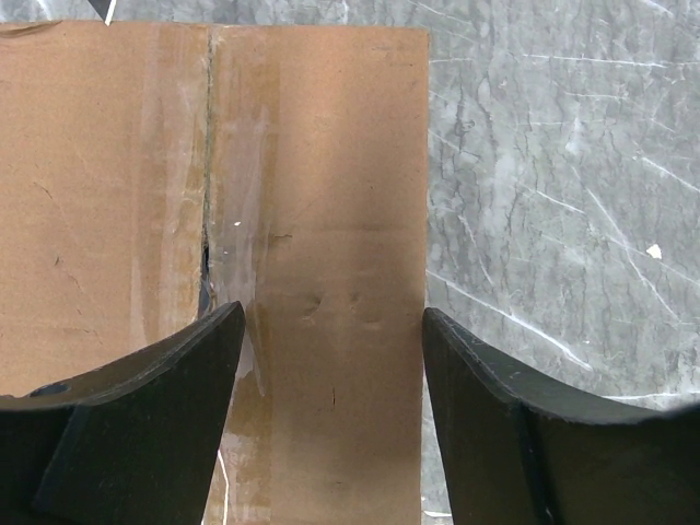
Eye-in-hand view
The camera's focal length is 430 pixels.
The camera depth at the spot at pixel <159, 386> is 9 centimetres.
The camera depth at the spot at pixel <588, 217> is 26 centimetres.
The camera depth at the spot at pixel <149, 138> is 15 centimetres.
The camera depth at the spot at pixel <608, 71> is 26 centimetres.
The camera depth at the spot at pixel <381, 311> is 15 centimetres.
The camera depth at the spot at pixel <178, 307> is 15 centimetres.
Straight-line distance, the spot at pixel <381, 311> to the spot at pixel <159, 386>: 8 centimetres.
